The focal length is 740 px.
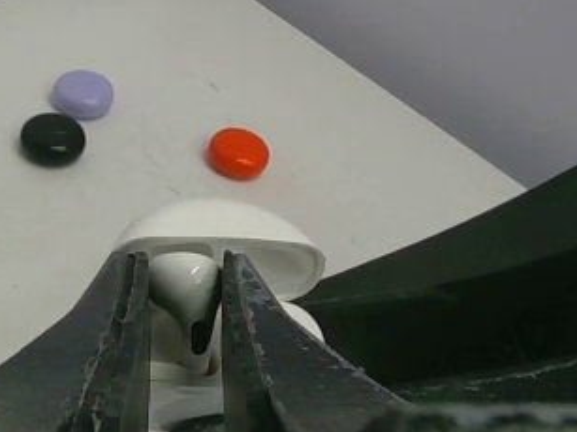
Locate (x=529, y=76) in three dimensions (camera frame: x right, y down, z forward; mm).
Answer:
(217, -129, 702)

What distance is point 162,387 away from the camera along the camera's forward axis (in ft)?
0.497

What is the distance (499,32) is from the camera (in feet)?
2.308

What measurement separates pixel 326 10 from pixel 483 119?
0.677ft

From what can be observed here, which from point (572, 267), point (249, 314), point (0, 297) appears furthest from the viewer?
point (0, 297)

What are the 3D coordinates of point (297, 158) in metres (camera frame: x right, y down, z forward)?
(0.006, -0.048, 0.625)

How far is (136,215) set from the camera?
1.703ft

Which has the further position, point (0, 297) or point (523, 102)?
point (523, 102)

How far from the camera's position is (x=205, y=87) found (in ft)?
2.163

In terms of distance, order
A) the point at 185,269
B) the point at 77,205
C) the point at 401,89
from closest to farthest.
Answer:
the point at 185,269 → the point at 77,205 → the point at 401,89

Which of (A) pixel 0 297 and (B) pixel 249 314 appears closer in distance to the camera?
(B) pixel 249 314

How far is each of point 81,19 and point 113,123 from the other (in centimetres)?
15.6

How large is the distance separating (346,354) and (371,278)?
2.2 cm

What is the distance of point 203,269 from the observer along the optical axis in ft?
0.478

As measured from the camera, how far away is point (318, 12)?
2.671 feet

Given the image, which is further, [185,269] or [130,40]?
[130,40]

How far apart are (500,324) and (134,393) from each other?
0.363ft

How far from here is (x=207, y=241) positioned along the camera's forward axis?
14.9 cm

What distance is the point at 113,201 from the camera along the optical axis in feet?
1.710

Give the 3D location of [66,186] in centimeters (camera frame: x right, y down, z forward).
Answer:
(-16.0, -2.1, 51.6)

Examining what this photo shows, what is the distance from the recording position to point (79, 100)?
1.850 ft

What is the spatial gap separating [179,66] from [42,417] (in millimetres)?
627
